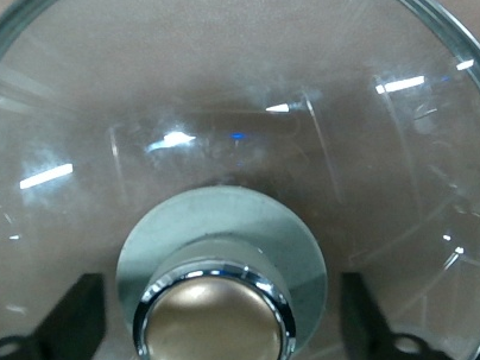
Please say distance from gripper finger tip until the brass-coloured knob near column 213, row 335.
around 4.5cm
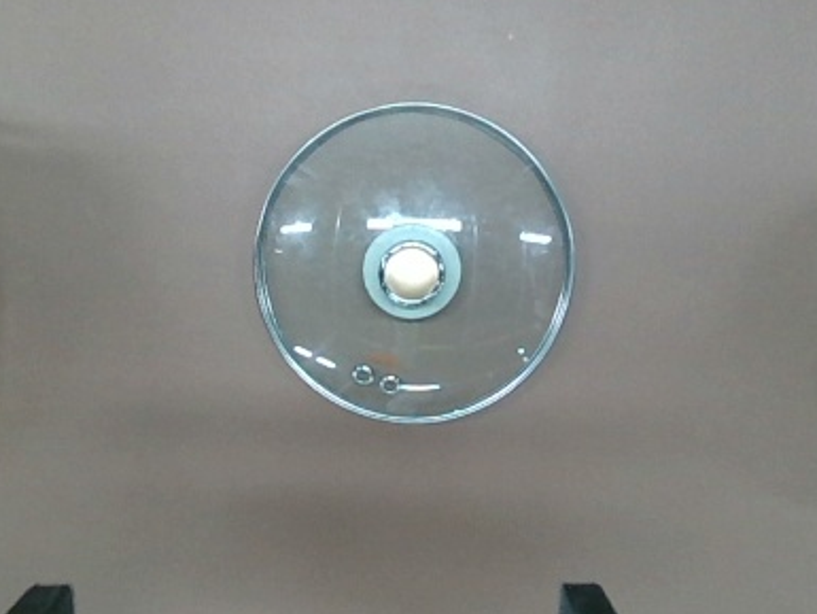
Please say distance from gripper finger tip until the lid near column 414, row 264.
around 42.6cm
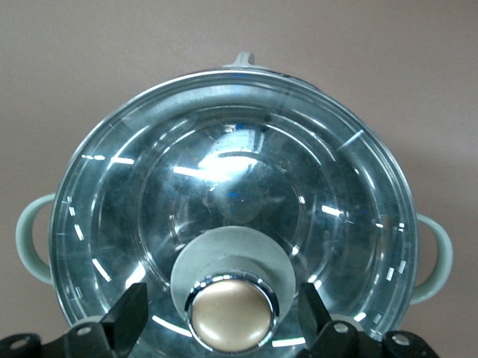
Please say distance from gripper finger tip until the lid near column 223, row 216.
around 5.6cm
